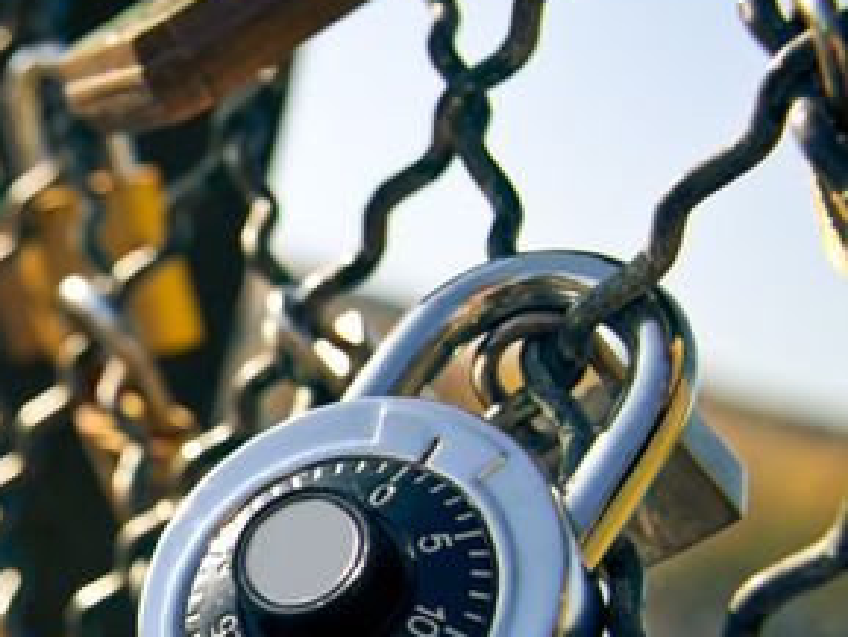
In the real world, how wide is the metal shackle at x=638, y=400, in m? -> around 0.032 m
